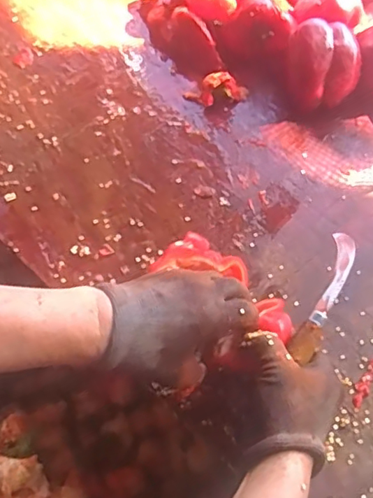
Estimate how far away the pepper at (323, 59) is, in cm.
65.4
